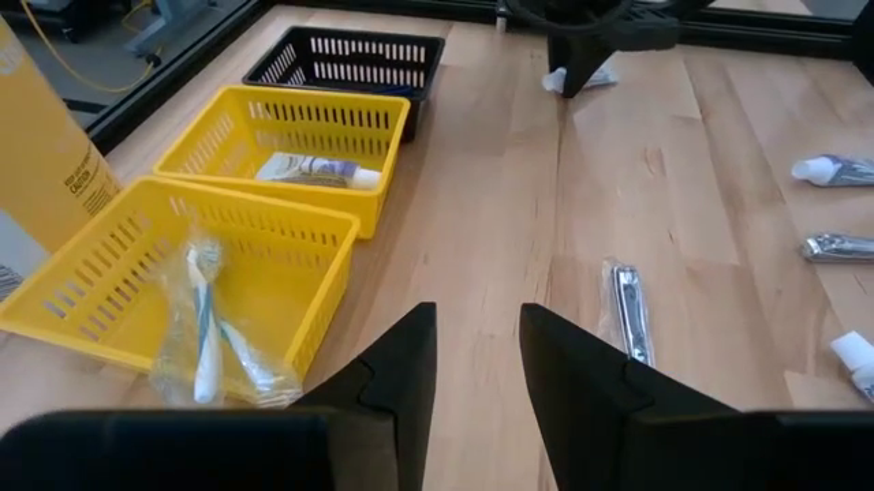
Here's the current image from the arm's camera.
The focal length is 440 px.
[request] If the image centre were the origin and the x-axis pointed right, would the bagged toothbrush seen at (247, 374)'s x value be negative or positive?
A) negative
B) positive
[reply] A)
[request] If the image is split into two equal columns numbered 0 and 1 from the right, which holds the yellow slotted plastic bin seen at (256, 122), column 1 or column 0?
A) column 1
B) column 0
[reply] A)
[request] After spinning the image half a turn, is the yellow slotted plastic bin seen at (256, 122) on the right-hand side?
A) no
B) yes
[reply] B)
